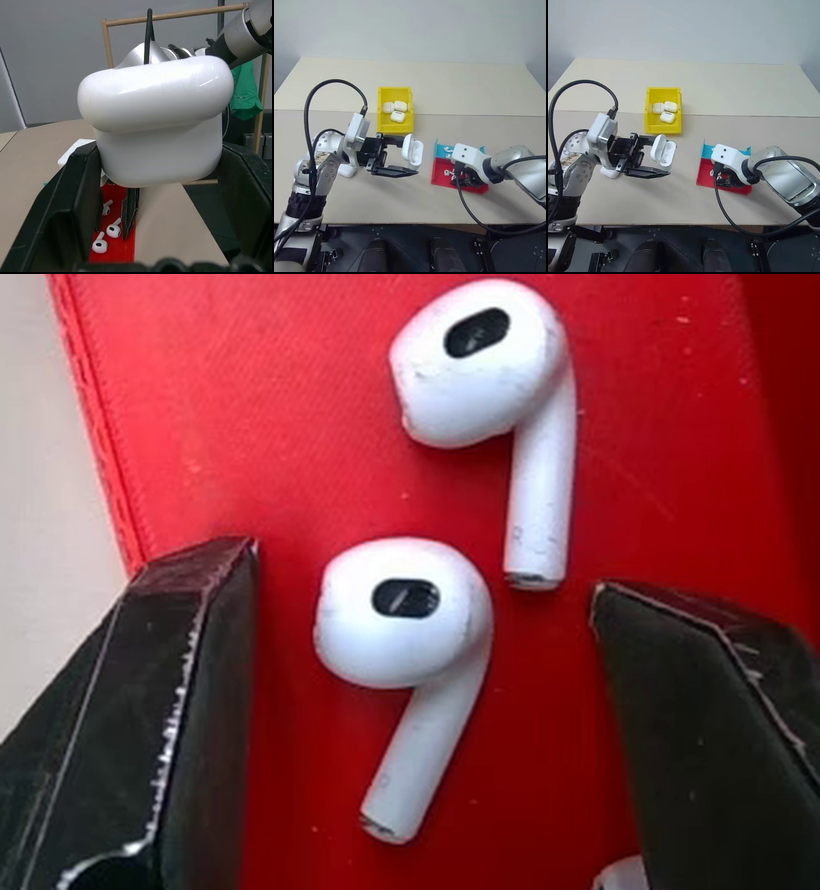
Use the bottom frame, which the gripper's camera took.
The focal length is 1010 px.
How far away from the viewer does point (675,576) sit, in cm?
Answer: 10.7
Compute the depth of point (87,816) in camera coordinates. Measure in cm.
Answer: 6.1
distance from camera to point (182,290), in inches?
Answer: 4.1
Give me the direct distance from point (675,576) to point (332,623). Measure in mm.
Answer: 38
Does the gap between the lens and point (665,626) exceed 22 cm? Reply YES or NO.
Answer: NO
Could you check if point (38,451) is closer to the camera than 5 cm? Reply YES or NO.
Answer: NO
